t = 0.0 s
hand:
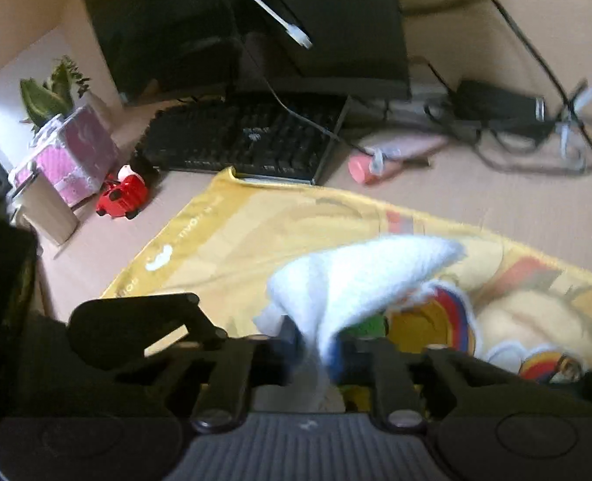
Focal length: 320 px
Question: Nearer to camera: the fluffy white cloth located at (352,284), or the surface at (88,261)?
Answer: The fluffy white cloth located at (352,284).

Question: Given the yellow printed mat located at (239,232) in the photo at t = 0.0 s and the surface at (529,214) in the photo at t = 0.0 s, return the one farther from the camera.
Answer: The yellow printed mat located at (239,232) in the photo at t = 0.0 s.

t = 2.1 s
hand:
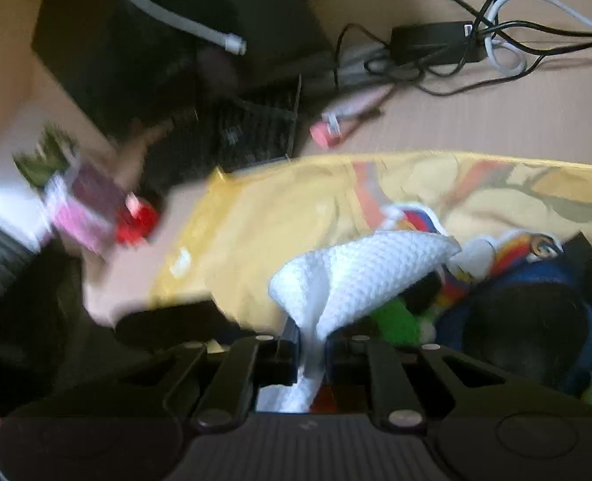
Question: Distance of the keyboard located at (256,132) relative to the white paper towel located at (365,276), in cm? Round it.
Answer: 34 centimeters.

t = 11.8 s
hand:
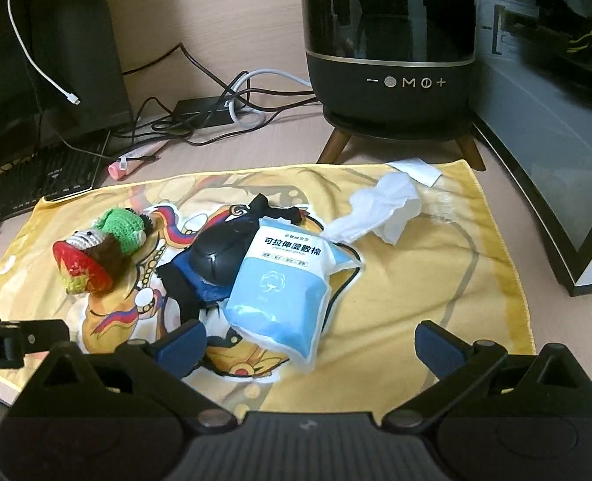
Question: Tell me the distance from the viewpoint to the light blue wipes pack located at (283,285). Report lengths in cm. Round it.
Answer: 22 centimeters.

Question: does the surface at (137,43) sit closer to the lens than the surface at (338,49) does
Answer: Nope.

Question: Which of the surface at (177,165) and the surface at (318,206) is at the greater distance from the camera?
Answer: The surface at (177,165).

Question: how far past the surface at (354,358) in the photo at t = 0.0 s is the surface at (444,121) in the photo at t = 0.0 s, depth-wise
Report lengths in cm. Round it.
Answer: 23 centimeters.

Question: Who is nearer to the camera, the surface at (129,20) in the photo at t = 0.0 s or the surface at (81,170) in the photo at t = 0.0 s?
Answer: The surface at (129,20) in the photo at t = 0.0 s.

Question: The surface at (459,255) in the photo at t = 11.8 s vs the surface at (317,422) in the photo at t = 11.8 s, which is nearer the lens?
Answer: The surface at (317,422) in the photo at t = 11.8 s.

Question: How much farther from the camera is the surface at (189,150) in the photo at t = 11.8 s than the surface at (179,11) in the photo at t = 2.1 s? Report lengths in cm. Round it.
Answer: 20 centimeters.

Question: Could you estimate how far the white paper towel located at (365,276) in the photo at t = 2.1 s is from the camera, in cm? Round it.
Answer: 12 centimeters.

